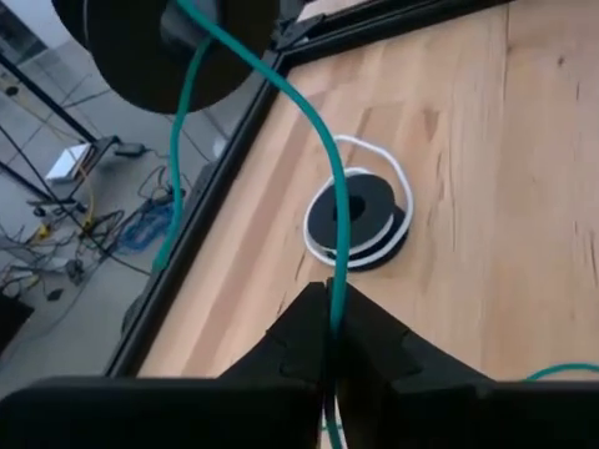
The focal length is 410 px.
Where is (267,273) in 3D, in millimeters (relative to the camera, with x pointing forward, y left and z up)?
(343, 27, -42)

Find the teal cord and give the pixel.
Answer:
(341, 237)

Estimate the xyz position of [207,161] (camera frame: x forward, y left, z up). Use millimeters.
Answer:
(2060, 469, 321)

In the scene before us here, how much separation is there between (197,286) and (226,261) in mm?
36

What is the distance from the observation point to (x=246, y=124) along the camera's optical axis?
480 millimetres

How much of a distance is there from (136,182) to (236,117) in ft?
2.33

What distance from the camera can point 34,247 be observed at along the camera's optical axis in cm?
250.0

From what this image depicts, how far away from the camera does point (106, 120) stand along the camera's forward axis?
3.26 metres

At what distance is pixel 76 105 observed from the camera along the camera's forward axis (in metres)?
3.75

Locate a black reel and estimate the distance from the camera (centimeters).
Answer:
[159, 50], 12.7 centimeters

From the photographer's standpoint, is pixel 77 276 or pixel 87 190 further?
pixel 87 190

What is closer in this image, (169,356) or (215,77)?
(215,77)

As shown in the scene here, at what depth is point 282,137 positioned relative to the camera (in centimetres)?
45.8

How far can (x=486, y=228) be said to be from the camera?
271 millimetres

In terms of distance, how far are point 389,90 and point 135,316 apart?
33.1 cm

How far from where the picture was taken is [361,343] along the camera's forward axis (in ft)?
0.24

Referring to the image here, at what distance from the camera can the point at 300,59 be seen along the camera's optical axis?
21.15 inches

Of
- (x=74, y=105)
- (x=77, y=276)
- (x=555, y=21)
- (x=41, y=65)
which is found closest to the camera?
(x=555, y=21)

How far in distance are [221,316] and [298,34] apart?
39.9cm
